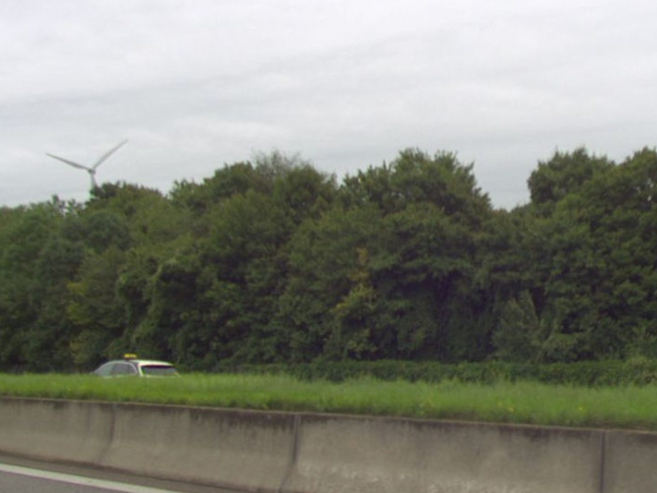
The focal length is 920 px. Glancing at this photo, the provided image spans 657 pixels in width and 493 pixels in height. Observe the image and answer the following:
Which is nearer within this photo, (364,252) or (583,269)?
(583,269)

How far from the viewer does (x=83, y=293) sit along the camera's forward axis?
242ft

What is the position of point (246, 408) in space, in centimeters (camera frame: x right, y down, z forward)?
(-88, 171, 1003)

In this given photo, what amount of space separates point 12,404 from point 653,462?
10.2 metres

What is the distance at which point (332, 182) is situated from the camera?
2562 inches

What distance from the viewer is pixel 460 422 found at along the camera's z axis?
781 cm

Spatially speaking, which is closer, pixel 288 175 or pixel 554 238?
pixel 554 238

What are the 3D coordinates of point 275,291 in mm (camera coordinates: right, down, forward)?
(-3284, 2813, 58960)

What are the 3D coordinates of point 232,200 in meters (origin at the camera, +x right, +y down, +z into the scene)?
(-7.62, -3.50, 76.02)

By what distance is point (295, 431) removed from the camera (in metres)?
9.24

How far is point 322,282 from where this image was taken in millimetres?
55614

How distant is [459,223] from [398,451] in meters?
47.1

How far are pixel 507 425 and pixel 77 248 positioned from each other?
7335cm

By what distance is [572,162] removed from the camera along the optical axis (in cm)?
4895

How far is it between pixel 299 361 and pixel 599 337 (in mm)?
19435

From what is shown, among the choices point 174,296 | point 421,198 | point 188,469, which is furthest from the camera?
point 174,296

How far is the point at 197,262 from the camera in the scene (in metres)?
62.8

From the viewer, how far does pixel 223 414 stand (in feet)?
33.1

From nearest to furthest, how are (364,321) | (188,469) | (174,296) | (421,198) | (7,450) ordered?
(188,469), (7,450), (364,321), (421,198), (174,296)

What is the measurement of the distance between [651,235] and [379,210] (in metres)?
19.1

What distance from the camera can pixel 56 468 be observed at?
1206 cm

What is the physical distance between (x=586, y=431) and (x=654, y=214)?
38.2 m

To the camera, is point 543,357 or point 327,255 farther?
point 327,255
